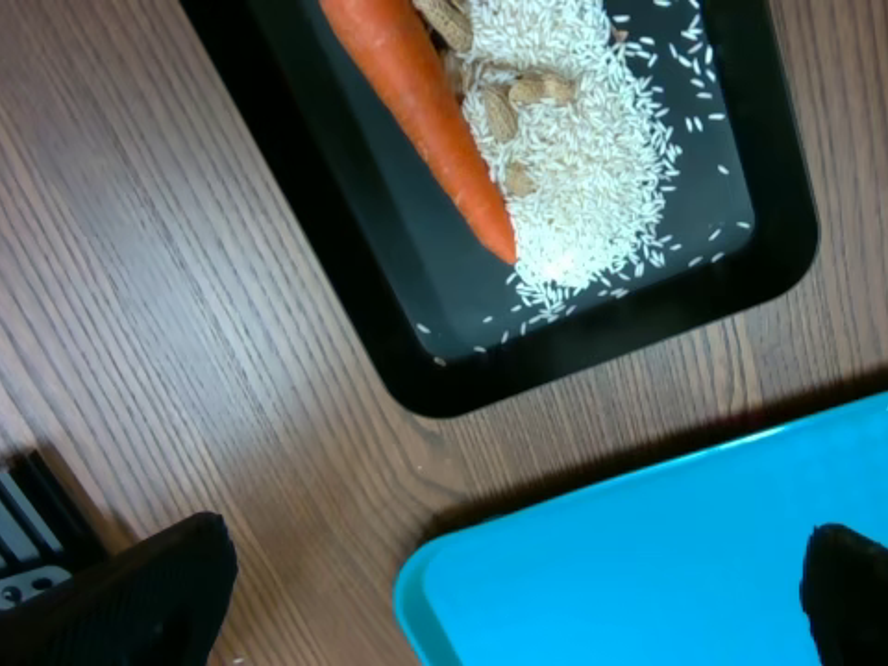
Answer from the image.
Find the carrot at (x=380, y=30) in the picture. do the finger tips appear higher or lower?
Lower
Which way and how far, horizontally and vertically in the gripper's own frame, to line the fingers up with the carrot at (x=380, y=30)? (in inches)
2.0 in left, then 3.0 in up
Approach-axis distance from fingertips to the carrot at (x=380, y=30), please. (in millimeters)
Around 171 mm
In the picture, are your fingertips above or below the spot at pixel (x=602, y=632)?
Above
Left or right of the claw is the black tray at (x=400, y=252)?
Left
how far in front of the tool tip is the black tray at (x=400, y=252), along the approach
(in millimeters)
Around 191 mm
